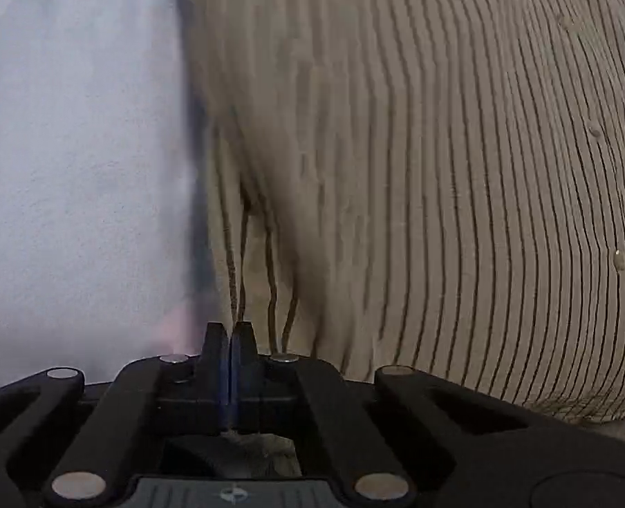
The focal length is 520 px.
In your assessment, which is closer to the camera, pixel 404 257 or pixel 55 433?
pixel 55 433

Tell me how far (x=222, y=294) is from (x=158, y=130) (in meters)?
0.069

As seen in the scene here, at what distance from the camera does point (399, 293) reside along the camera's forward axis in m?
0.227

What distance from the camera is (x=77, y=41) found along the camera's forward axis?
0.185 m

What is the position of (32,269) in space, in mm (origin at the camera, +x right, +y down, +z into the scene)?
(-98, 7, 161)

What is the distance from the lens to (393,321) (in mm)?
222

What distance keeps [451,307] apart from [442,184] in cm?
6.1

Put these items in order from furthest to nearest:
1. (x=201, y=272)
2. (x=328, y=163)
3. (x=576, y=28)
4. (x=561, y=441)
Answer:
(x=576, y=28)
(x=328, y=163)
(x=201, y=272)
(x=561, y=441)

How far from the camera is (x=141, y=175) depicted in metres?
0.183

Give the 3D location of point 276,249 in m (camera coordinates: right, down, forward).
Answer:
(-0.014, -0.002, 0.203)

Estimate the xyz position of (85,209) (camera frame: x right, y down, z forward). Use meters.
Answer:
(-0.082, -0.015, 0.172)

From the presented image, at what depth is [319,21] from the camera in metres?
0.233

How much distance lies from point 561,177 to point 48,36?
296 mm

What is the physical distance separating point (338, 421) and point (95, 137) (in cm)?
15.2

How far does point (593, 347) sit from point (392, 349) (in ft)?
0.492

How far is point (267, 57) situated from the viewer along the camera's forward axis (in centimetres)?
21.5

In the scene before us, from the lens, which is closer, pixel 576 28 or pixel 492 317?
pixel 492 317

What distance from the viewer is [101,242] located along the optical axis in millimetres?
172

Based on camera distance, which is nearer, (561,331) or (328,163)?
(328,163)

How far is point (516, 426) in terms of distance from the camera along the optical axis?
76 mm

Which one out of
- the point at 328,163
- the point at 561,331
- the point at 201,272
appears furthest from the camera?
the point at 561,331

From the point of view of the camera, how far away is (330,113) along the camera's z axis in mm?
226

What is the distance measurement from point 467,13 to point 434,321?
0.642 feet
